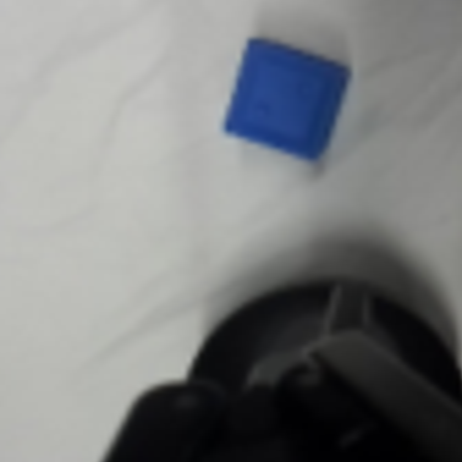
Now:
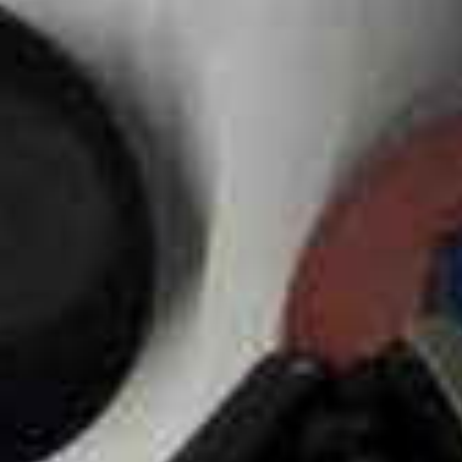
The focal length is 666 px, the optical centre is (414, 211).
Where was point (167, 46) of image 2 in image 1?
[420, 262]
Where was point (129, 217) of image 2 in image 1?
[411, 361]
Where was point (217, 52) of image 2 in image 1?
[449, 260]
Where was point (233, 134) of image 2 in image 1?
out of view
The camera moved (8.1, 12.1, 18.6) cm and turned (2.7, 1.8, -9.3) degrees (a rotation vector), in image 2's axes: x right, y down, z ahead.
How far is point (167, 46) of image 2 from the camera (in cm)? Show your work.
In image 1: (420, 262)
Lens distortion: small
Corrected for the turn = (420, 262) rotated by (-2.7, -1.8, 9.3) degrees = (388, 292)
Shift in y = 292 - 46 = 246 px
Pixels from centre = 292 - 211 = 81 px
Depth = (focal length × move down - pixels from centre × move ahead) / shift = (666 × 12.1 - 81 × 18.6) / 246 = (8058.6 - 1506.6) / 246 = 6552 / 246 = 26.6 cm
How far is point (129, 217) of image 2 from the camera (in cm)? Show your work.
In image 1: (411, 361)
Lens distortion: small
Corrected for the turn = (411, 361) rotated by (-2.7, -1.8, 9.3) degrees = (363, 390)
Shift in x = 363 - 129 = 234 px
Pixels from centre = 363 - 414 = -51 px
Depth = (focal length × move right - pixels from centre × move ahead) / shift = (666 × 8.1 - (-51) × 18.6) / 234 = (5394.6 - (-948.6)) / 234 = 6343.2 / 234 = 27.1 cm
